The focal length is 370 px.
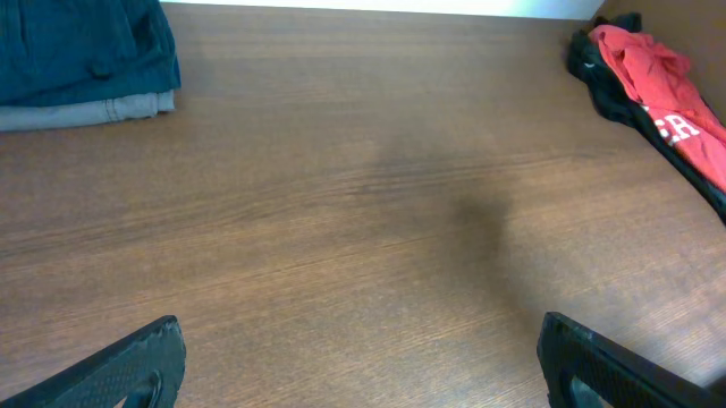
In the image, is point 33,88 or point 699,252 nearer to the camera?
point 33,88

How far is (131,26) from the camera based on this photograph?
0.42 meters

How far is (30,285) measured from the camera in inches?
11.66

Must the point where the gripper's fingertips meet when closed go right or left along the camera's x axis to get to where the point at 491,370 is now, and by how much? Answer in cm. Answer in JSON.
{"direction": "right", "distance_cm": 12.2}

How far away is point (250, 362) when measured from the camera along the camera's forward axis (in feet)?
0.99

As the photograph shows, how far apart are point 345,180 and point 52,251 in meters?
0.28

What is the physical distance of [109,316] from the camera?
11.66 inches

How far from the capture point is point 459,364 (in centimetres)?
34.1

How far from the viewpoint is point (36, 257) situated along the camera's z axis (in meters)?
0.31

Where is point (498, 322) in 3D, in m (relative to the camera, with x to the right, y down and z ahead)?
(0.138, 0.121, 0.375)

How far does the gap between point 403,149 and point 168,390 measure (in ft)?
1.43

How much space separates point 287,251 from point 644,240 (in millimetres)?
481

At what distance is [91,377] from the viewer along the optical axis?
64 millimetres

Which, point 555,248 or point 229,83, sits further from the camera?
point 229,83

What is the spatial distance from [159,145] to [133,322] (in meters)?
0.20

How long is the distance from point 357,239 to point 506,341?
0.18m

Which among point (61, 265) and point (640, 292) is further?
point (640, 292)

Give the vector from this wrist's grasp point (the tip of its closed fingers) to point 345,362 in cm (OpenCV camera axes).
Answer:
(-1.5, 10.3, 22.4)

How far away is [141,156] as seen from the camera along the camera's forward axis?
391 mm

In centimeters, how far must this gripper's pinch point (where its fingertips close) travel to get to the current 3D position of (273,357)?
24.4

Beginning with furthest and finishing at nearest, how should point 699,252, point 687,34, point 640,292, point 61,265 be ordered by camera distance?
point 687,34
point 699,252
point 640,292
point 61,265

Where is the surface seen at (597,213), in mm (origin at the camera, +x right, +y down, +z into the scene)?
(327, 13, 511)

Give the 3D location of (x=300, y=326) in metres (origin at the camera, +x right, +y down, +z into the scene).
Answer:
(-0.056, 0.109, 0.327)

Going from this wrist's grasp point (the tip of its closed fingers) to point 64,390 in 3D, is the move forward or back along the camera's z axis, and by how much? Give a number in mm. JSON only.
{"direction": "back", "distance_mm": 36}

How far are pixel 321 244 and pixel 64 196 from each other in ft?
0.81

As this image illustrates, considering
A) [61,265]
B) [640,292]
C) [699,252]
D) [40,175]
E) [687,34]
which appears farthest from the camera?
[687,34]

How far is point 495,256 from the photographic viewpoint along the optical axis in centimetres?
42.4
